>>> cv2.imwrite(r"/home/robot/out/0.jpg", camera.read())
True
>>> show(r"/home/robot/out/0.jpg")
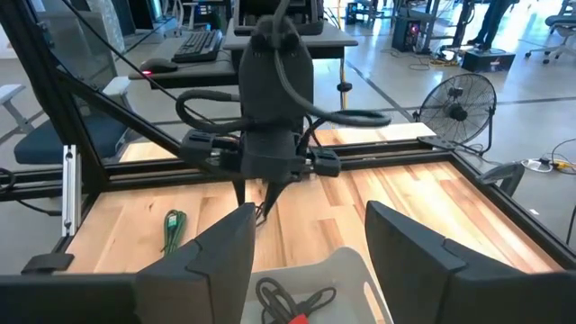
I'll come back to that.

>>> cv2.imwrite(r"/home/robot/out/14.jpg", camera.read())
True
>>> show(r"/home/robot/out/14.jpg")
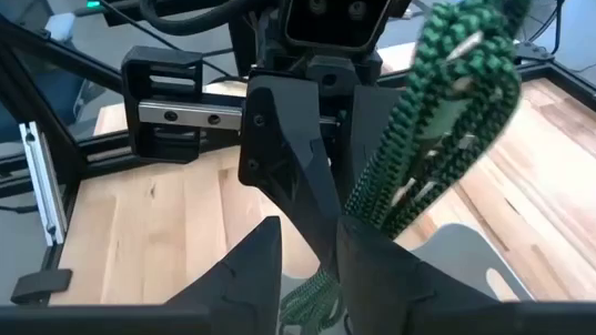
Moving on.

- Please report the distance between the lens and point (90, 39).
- Around 2.77 meters
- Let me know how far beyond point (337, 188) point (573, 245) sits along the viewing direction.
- Around 0.22 meters
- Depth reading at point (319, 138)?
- Around 0.14 meters
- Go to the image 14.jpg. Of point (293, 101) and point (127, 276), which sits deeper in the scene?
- Point (127, 276)
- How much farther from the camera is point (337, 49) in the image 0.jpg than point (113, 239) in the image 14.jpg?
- 0.59 meters
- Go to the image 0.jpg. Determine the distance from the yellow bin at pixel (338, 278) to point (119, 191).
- Around 0.44 meters
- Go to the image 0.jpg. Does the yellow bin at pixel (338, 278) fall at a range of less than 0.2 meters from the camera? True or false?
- False
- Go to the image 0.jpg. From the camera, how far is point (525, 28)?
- Around 4.68 meters
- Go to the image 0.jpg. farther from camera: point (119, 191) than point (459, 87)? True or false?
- False
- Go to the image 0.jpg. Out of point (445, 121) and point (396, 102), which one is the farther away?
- Point (396, 102)
